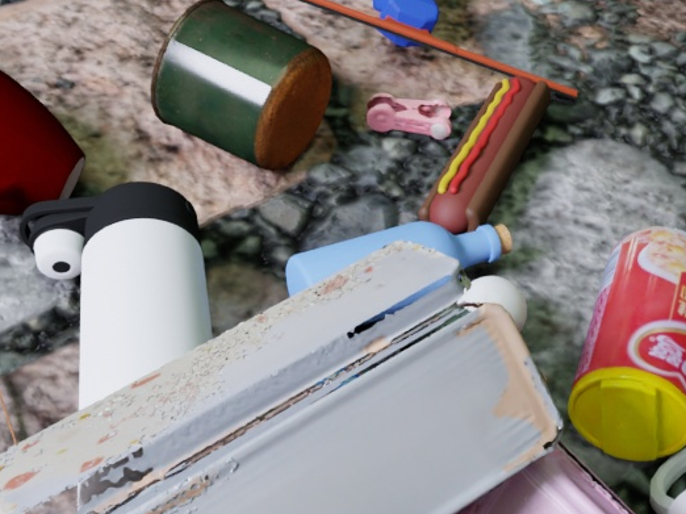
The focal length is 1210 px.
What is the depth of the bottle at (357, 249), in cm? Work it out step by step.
Edge pixels: (284, 269), (509, 233)
True size ~ 13.0 cm
Size in the image = sqrt((509 - 284)**2 + (269 - 233)**2) = 228 px
Depth = focal length * true size / size in the image = 1210 * 13.0 / 228 = 69.0 cm
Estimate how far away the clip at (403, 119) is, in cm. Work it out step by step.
Edge pixels: (365, 113), (451, 124)
True size ~ 5.7 cm
Size in the image = sqrt((451 - 365)**2 + (124 - 113)**2) = 87 px
Depth = focal length * true size / size in the image = 1210 * 5.7 / 87 = 79.3 cm
